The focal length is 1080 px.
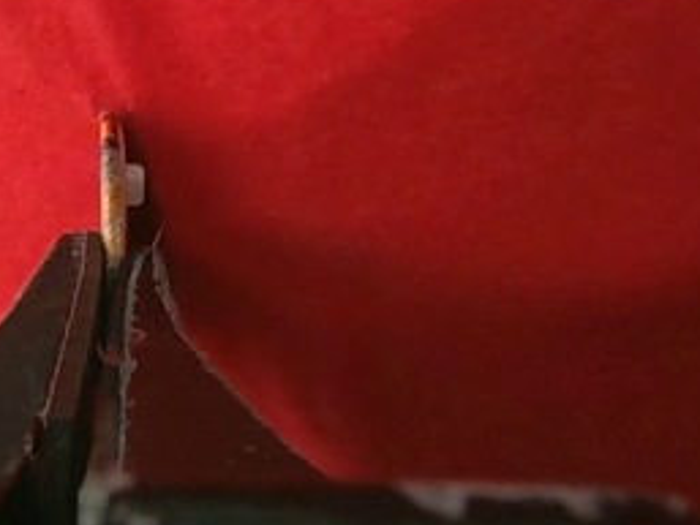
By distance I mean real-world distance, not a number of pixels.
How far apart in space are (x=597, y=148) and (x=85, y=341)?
50 mm

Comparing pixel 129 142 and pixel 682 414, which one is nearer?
pixel 682 414

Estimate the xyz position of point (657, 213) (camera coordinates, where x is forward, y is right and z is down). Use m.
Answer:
(0.098, 0.026, -0.004)

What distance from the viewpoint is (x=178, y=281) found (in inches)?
6.41

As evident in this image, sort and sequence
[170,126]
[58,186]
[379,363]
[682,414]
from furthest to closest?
[58,186]
[170,126]
[379,363]
[682,414]

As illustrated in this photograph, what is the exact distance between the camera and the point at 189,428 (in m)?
0.083

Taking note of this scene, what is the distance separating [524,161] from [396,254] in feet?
0.075

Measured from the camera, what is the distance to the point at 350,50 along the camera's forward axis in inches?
4.79

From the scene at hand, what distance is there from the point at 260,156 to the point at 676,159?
0.194 feet

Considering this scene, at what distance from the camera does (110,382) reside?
0.316 feet

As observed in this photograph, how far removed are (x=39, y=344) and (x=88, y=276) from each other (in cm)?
2.3

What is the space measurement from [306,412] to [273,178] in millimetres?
32

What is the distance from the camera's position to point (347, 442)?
142mm

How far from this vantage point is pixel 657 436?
0.105m

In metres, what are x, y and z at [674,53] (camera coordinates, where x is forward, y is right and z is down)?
(0.092, 0.026, -0.017)

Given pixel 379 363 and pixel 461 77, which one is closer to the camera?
pixel 461 77

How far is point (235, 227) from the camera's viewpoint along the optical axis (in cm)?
14.9

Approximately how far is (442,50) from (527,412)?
38 millimetres

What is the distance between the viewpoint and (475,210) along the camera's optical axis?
0.114m

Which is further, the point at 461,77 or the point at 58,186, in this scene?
the point at 58,186

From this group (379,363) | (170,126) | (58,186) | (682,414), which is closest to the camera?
(682,414)

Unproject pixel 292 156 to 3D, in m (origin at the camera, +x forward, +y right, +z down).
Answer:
(0.135, -0.007, -0.013)

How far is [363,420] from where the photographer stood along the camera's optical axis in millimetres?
138
